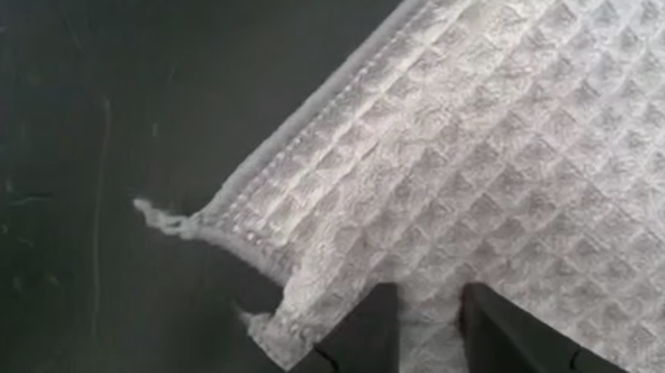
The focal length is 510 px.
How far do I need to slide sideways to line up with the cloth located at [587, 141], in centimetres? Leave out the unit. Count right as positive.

2.8

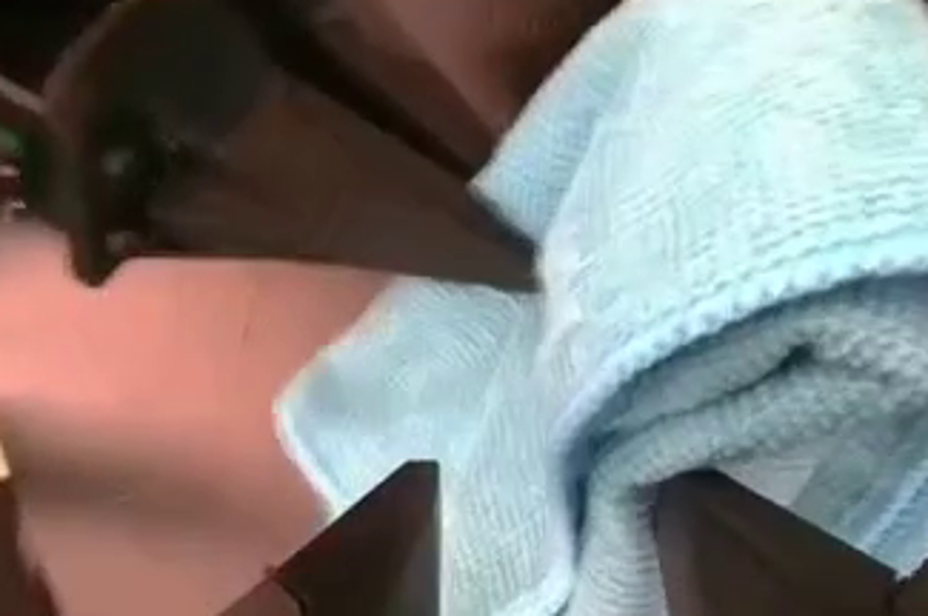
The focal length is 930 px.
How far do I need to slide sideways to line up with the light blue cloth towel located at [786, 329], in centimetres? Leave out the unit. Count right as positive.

2.7

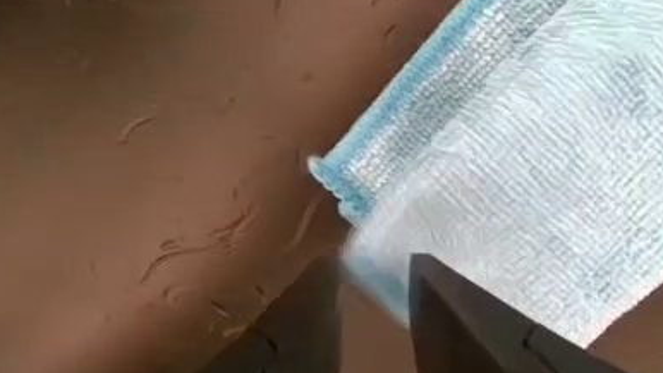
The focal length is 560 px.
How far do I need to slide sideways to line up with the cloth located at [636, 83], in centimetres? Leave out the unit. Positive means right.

5.9

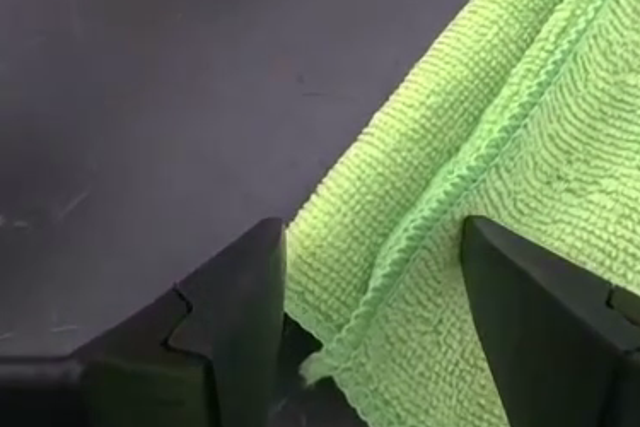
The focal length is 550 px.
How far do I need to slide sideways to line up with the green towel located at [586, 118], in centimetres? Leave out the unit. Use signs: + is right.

5.1

